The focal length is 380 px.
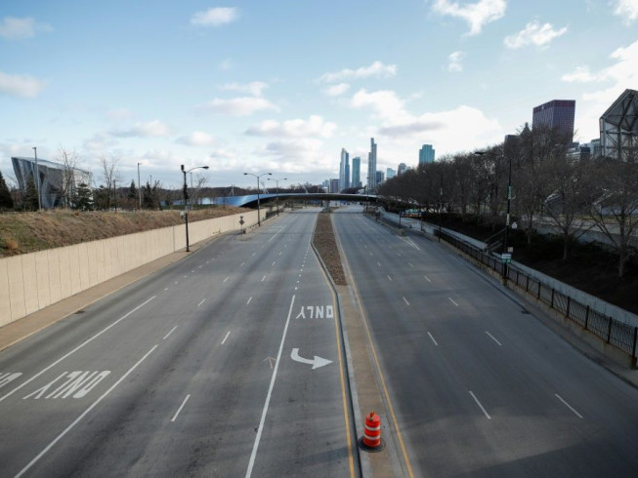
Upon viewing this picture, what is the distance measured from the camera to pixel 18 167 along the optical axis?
81.0 metres

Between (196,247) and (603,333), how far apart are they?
135 ft

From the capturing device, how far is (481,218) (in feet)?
184

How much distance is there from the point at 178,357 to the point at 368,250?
1253 inches

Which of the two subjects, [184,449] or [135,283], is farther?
[135,283]

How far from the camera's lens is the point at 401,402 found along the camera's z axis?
38.7 ft

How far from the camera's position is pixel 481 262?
1307 inches

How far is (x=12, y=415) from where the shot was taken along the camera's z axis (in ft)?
37.8

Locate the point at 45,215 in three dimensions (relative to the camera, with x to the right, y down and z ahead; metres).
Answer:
(-20.48, -1.79, 29.80)

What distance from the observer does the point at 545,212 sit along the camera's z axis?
39.4 meters

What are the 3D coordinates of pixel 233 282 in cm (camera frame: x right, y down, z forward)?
(-631, 322, 2872)

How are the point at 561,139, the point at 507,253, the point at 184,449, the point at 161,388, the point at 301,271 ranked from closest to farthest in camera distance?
1. the point at 184,449
2. the point at 161,388
3. the point at 507,253
4. the point at 301,271
5. the point at 561,139

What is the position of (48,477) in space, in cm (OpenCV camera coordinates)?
(-596, 528, 876)

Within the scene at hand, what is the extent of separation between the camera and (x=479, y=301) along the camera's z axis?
23.5 metres

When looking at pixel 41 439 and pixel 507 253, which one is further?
pixel 507 253

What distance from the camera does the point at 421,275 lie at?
102ft

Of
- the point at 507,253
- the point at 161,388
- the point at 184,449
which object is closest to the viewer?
the point at 184,449

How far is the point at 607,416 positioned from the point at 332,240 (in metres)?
42.7

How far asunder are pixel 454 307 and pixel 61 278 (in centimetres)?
2343

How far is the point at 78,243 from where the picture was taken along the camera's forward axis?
2618 cm

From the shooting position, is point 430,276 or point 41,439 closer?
point 41,439

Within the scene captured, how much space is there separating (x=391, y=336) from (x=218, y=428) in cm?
950

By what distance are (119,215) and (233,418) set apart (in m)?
34.8
